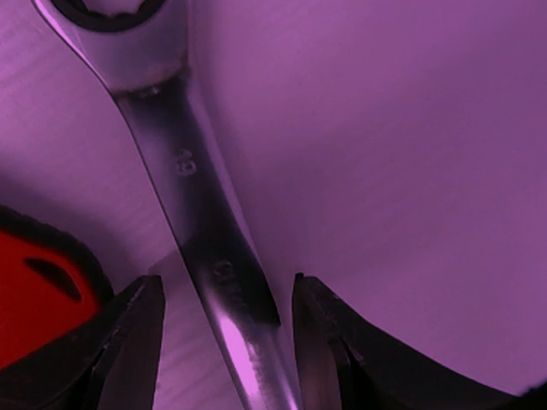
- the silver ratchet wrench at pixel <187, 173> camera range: 13 centimeters
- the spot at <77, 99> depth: 13 centimeters
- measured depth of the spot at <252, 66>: 13 centimeters
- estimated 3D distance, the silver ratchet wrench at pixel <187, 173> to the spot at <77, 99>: 3 centimeters
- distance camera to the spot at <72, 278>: 13 centimeters
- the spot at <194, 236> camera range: 13 centimeters
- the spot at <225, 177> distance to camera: 13 centimeters
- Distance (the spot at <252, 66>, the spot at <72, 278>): 7 centimeters
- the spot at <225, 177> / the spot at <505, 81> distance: 7 centimeters
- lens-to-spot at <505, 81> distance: 14 centimeters
